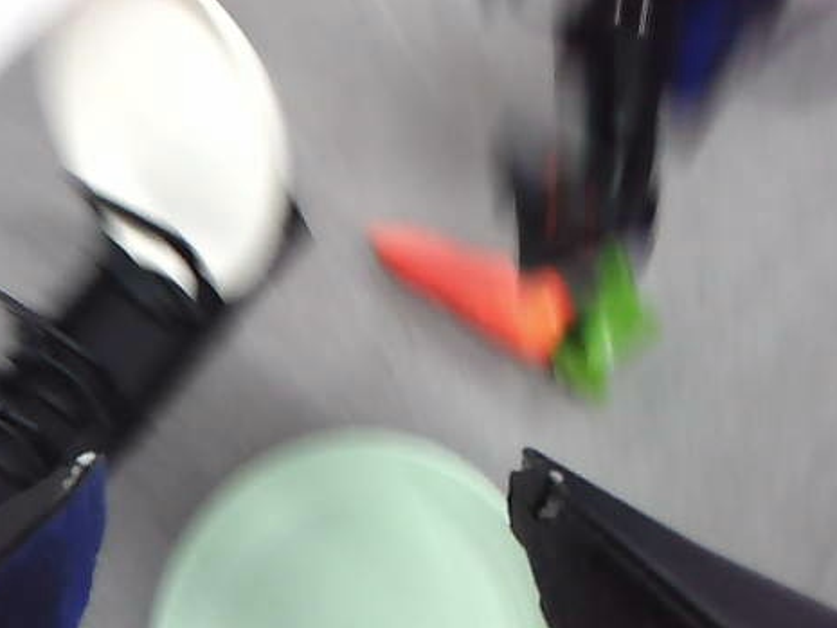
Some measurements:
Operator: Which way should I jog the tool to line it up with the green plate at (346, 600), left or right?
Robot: For the green plate at (346, 600), it's right.
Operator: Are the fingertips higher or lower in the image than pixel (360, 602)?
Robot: The fingertips are higher in the image.
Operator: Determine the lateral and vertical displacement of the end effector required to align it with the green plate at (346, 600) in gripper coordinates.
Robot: You'd move 0.018 m to the right and 0.212 m down.
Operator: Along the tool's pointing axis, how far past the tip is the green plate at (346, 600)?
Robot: 0.226 m ahead.
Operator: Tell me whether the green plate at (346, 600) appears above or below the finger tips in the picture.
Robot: The green plate at (346, 600) appears below the finger tips in the picture.
